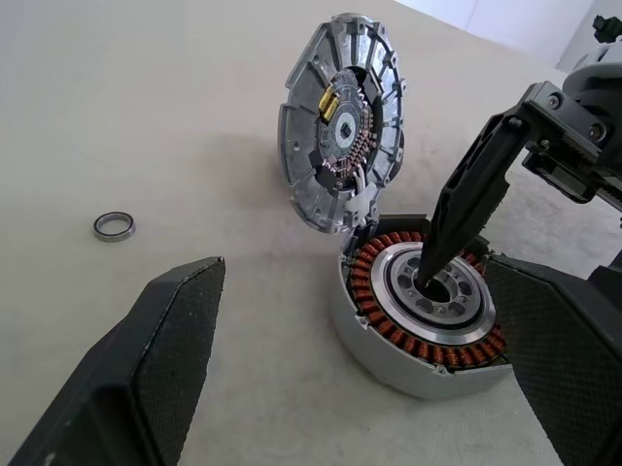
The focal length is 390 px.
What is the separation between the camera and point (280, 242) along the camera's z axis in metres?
0.185

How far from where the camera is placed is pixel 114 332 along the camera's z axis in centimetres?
6.2

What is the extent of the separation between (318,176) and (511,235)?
15.3 centimetres

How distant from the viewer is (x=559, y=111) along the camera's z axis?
139 mm

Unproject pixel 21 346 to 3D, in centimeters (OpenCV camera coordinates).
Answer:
(-9.7, 3.7, 12.7)

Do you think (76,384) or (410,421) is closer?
(76,384)

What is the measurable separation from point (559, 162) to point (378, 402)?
122mm

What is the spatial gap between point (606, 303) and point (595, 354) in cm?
1.2

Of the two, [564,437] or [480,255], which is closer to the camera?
[564,437]

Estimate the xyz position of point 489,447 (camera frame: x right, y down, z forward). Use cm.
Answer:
(6.6, 7.8, 13.9)

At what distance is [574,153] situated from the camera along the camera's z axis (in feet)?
0.493

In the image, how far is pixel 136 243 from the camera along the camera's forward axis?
0.559 ft

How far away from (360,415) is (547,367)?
0.264 ft

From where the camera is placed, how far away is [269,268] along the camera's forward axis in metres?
0.173

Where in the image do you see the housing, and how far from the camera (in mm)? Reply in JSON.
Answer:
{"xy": [428, 291], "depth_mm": 150}

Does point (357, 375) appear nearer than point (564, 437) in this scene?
No

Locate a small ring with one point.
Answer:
(114,226)

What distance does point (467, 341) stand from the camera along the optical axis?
0.135 m

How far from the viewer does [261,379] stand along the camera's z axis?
0.452 feet
